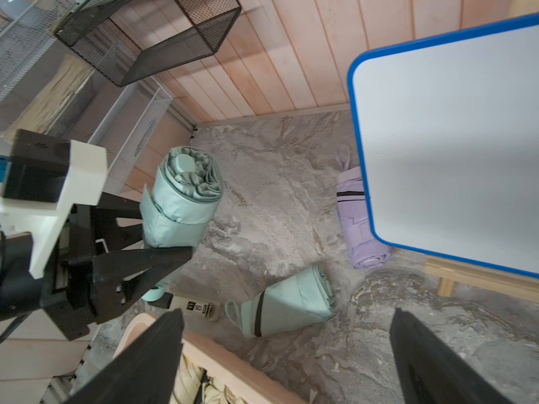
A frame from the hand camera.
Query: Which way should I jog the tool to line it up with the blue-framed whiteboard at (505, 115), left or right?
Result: right
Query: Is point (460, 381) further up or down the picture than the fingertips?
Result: down
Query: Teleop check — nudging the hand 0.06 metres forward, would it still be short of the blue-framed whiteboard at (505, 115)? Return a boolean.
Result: true
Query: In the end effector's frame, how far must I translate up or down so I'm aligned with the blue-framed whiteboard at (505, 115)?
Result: up 0.050 metres
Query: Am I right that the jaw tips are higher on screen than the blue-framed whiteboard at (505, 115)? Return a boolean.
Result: false
